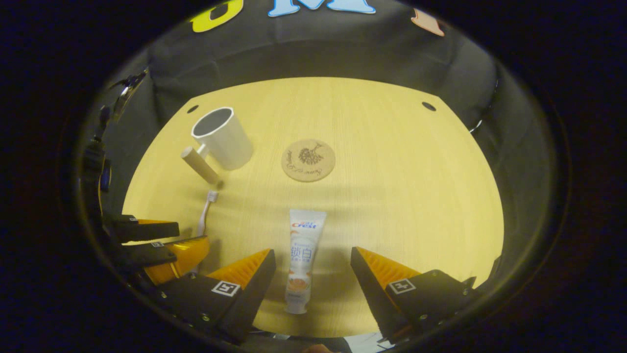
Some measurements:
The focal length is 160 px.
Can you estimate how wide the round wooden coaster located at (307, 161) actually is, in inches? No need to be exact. 4 inches
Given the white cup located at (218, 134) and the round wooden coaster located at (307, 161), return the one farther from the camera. the round wooden coaster
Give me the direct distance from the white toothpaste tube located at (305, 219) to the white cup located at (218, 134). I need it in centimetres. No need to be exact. 19 centimetres
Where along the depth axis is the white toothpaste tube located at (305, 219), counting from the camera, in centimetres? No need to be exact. 21 centimetres
